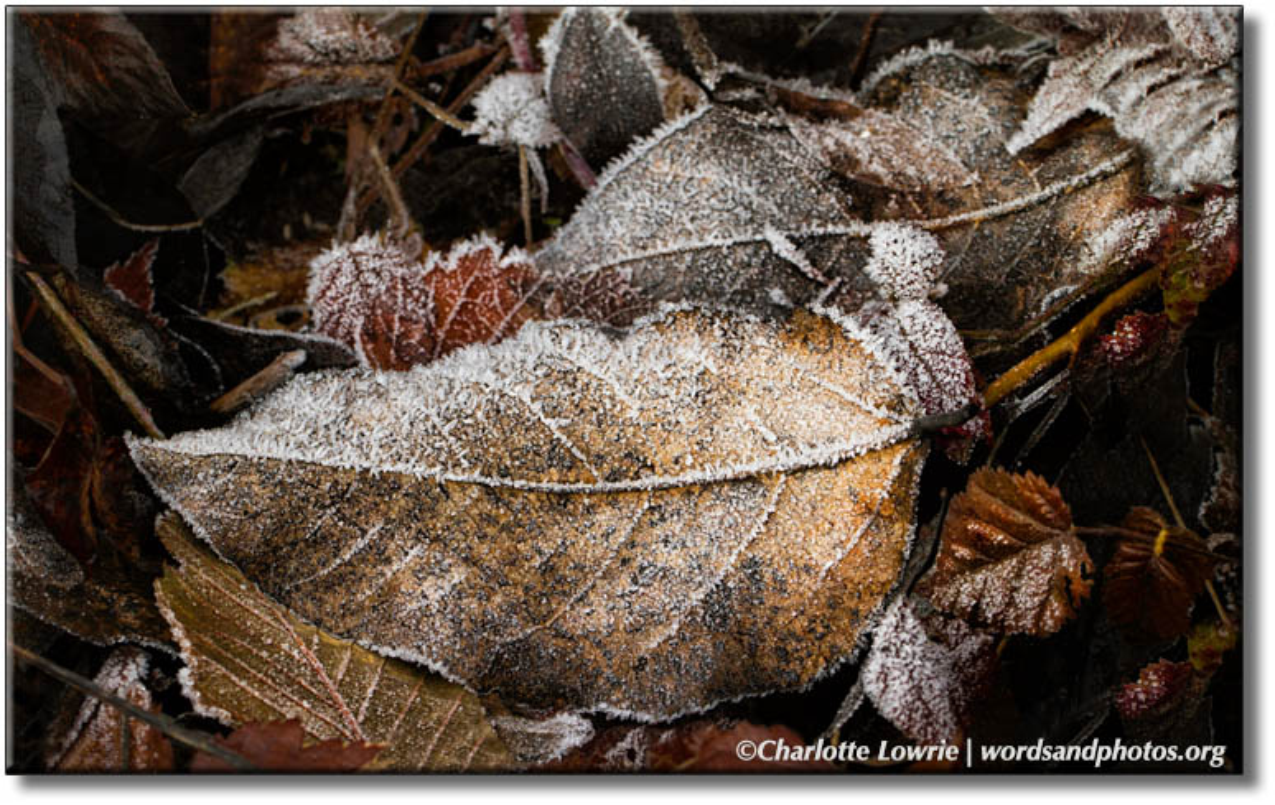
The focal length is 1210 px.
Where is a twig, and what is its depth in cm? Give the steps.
Position in the image: (134, 710)
Edges: (9, 647), (256, 769)
Size in the image = √((256 - 9)² + (769 - 647)²) = 275 px
True size ≈ 3.5 cm
Distance from the camera = focal length · true size / size in the image = 1210 · 3.5 / 275 = 15.4 cm
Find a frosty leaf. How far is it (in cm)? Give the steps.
Position in the image: (582, 506)
Edges: (167, 499), (911, 506)
Size in the image = √((911 - 167)² + (506 - 499)²) = 744 px
True size ≈ 9.6 cm
Distance from the camera = focal length · true size / size in the image = 1210 · 9.6 / 744 = 15.6 cm
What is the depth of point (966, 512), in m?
0.157
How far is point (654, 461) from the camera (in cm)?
15.4
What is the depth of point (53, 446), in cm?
16.2
